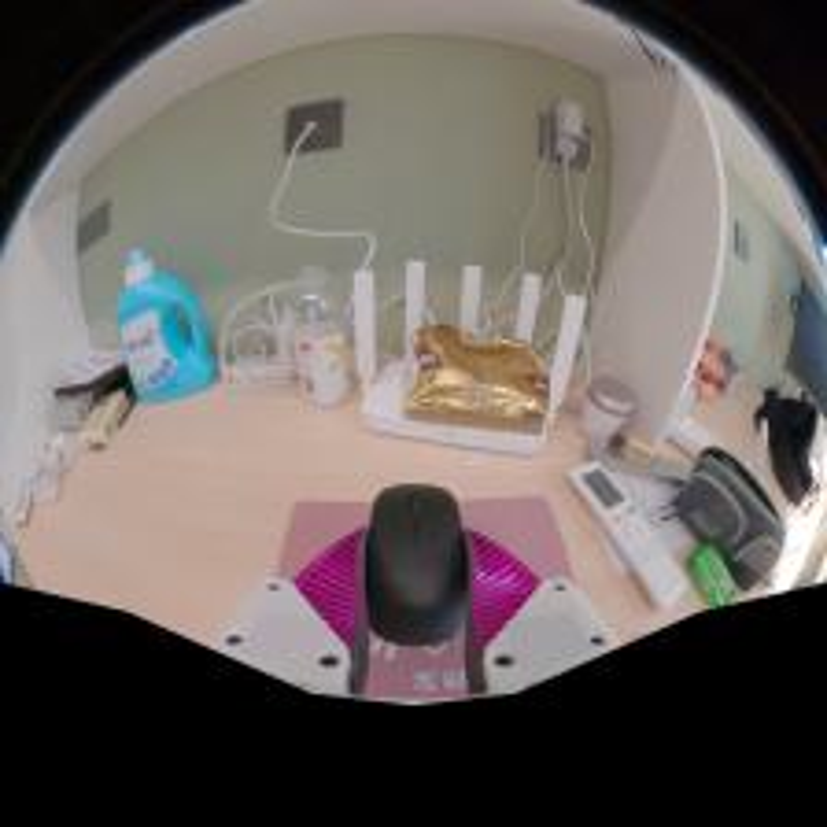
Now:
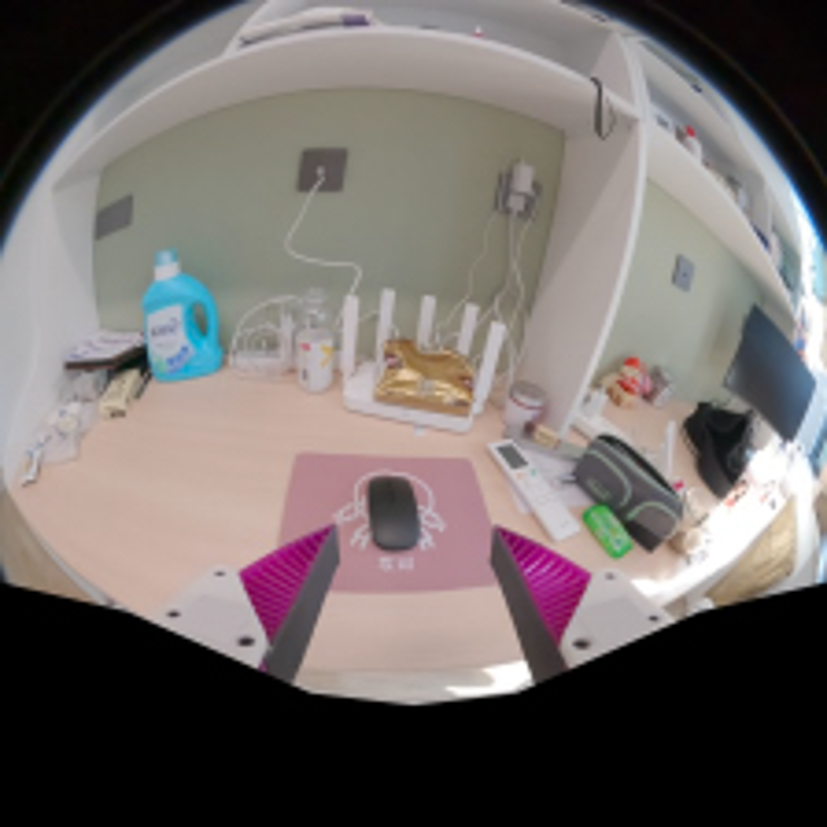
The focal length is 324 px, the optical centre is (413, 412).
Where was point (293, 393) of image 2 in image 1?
[297, 409]
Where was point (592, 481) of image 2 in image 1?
[699, 514]
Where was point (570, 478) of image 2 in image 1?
[670, 510]
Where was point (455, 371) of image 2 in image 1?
[521, 368]
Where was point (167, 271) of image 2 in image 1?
[139, 272]
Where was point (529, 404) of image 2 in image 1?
[616, 408]
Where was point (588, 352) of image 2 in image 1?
[691, 335]
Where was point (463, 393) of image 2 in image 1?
[534, 400]
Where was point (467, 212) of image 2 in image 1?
[506, 159]
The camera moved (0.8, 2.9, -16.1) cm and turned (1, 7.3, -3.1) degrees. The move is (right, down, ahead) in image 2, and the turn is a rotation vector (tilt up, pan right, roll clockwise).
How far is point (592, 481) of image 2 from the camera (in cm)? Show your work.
In image 1: (699, 514)
Lens distortion: too large to triangulate
Estimated depth ≈ 42.4 cm
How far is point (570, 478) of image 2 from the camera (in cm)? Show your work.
In image 1: (670, 510)
Lens distortion: too large to triangulate
Estimated depth ≈ 46.9 cm
